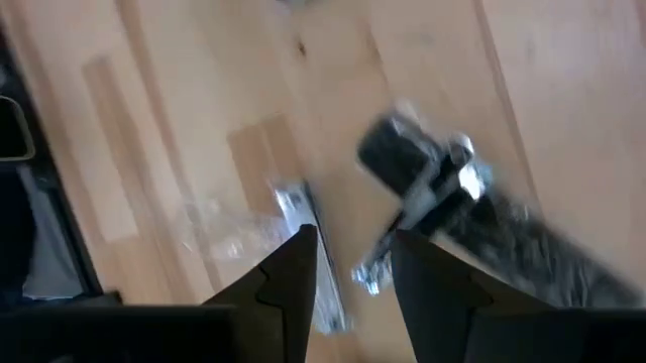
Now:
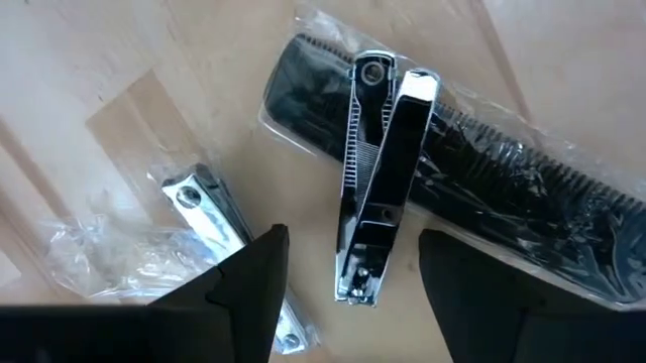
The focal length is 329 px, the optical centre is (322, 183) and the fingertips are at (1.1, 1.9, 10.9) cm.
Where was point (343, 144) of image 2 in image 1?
[406, 186]
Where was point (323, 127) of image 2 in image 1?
[395, 174]
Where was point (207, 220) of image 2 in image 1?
[299, 215]
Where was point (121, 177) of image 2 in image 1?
[239, 177]
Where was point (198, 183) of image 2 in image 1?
[302, 192]
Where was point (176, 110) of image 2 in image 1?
[293, 142]
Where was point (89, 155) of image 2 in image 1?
[220, 158]
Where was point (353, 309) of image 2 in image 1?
[378, 300]
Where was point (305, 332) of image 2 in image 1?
[345, 318]
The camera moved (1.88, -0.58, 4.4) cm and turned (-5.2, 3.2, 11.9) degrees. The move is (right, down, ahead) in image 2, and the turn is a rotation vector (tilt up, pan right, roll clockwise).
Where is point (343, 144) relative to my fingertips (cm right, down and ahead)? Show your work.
Same point in image 1: (406, 186)
Lens distortion: small
With the camera's turn undone = (406, 186) rotated by (5.2, -3.2, -11.9) degrees = (383, 141)
Parallax in x = 383 - 343 = 40 px
Pixels from centre = 383 - 322 = 61 px
Depth = (focal length * move right - pixels from centre * move ahead) / parallax = (329 * 1.88 - 61 * 4.4) / 40 = (618.52 - 268.4) / 40 = 350.12 / 40 = 8.8 cm
Right of the camera = (x - centre x) * depth / focal length = (343 - 322) * 8.8 / 329 = 0.6 cm
Down from the camera = (y - centre y) * depth / focal length = (144 - 183) * 8.8 / 329 = -1.0 cm
Offset = (right, down, depth) - fingertips = (0.6, -1.0, 8.8) - (1.1, 1.9, 10.9) = (-0.5, -2.9, -2.1) cm
Would closing now pinch that exact spot? no
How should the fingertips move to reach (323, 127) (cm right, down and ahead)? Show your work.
Same point in image 1: (395, 174)
Lens distortion: small
With the camera's turn undone = (395, 174) rotated by (5.2, -3.2, -11.9) degrees = (370, 131)
Parallax in x = 370 - 323 = 47 px
Pixels from centre = 370 - 322 = 48 px
Depth = (focal length * move right - pixels from centre * move ahead) / parallax = (329 * 1.88 - 48 * 4.4) / 47 = (618.52 - 211.2) / 47 = 407.32 / 47 = 8.7 cm
Right of the camera = (x - centre x) * depth / focal length = (323 - 322) * 8.7 / 329 = 0.0 cm
Down from the camera = (y - centre y) * depth / focal length = (127 - 183) * 8.7 / 329 = -1.5 cm
Offset = (right, down, depth) - fingertips = (0.0, -1.5, 8.7) - (1.1, 1.9, 10.9) = (-1.1, -3.4, -2.2) cm
Would closing now pinch that exact spot? no
